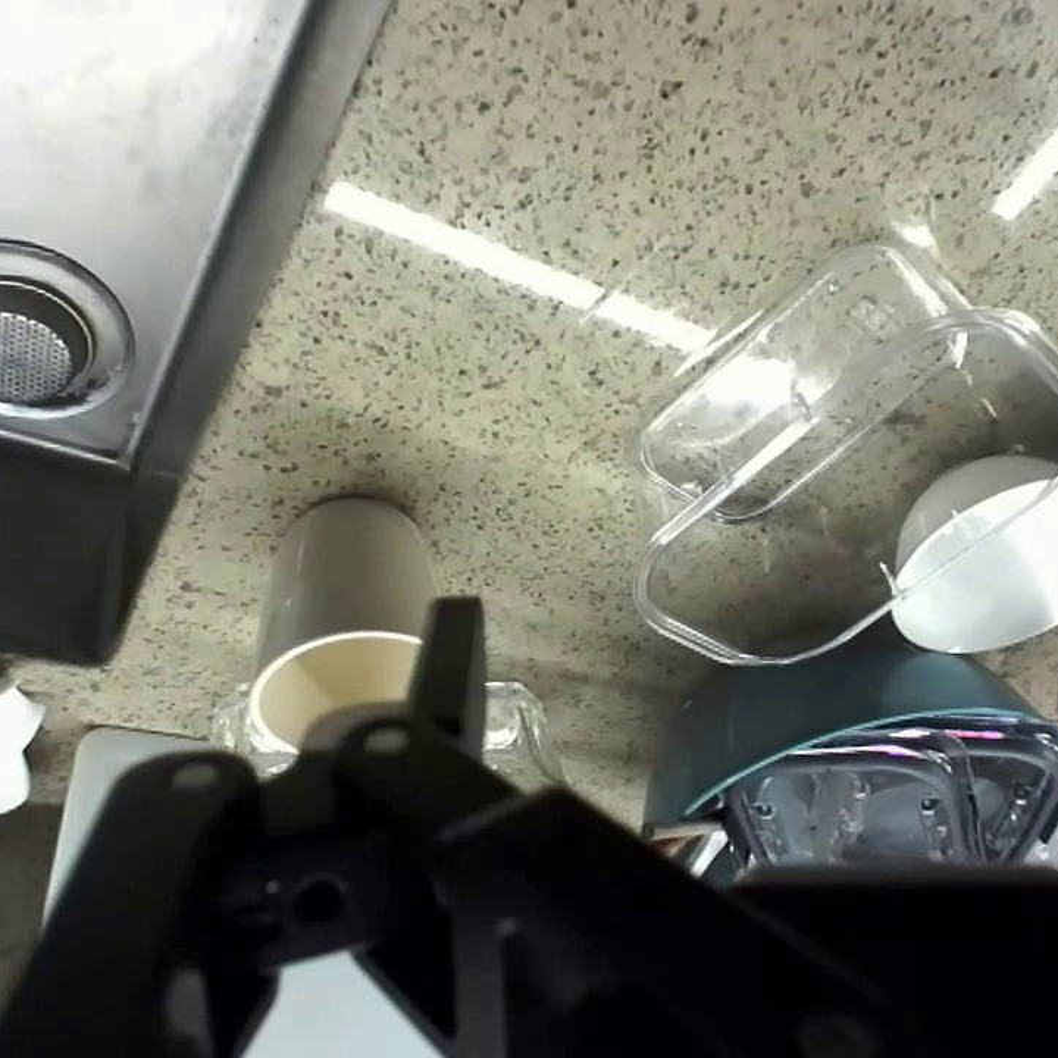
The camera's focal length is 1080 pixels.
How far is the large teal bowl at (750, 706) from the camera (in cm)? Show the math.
Real size ~ 18.3 cm
Edge pixels: (657, 754), (978, 661)
Size in pixels = sqrt((978 - 657)**2 + (754 - 661)**2) = 334 px
Distance from the camera = focal length * real size / size in pixels = 1080 * 18.3 / 334 = 59.2 cm
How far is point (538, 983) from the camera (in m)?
0.097
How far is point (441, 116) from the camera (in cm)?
37.8
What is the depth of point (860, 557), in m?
0.584
